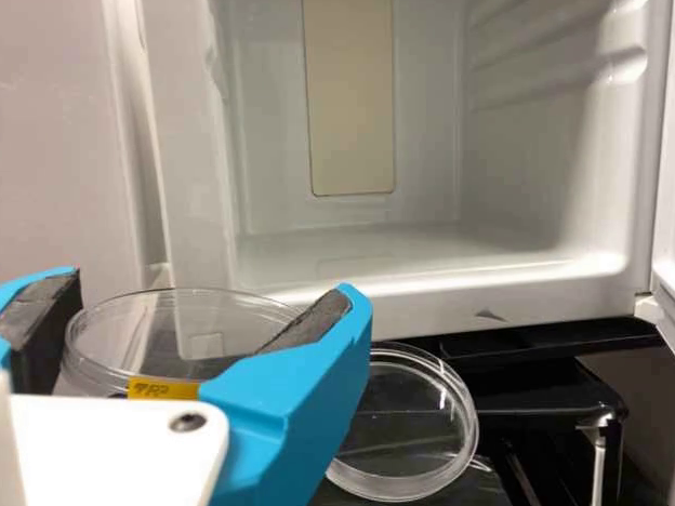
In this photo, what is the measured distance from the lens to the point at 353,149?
56.6 cm

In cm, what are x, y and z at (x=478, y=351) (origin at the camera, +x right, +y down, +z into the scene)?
(9.3, 6.5, 31.9)

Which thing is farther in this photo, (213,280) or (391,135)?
(391,135)

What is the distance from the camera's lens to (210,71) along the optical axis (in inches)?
10.69

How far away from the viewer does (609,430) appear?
299 millimetres

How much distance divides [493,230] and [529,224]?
0.223 feet

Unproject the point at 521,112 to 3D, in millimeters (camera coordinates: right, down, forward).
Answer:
(171, -130, 454)

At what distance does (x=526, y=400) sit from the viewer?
0.31 m

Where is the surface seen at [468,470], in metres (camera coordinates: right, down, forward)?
(0.065, 0.107, 0.240)

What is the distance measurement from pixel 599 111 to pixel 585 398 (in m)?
0.20

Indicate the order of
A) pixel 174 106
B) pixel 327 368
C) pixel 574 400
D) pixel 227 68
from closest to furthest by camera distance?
pixel 327 368
pixel 174 106
pixel 574 400
pixel 227 68

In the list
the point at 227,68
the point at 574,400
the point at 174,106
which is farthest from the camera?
the point at 227,68

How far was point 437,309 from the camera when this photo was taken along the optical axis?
12.50 inches

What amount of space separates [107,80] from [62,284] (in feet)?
0.75

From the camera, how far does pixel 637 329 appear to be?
0.34 meters

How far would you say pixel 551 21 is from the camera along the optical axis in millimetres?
404

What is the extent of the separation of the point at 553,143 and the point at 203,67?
0.29 meters

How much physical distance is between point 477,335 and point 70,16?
318 millimetres

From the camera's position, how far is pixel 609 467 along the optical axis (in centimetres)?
30.7

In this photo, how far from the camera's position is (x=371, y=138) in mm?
566

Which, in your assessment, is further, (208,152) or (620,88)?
(620,88)

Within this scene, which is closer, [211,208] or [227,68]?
[211,208]

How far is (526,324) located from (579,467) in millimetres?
111
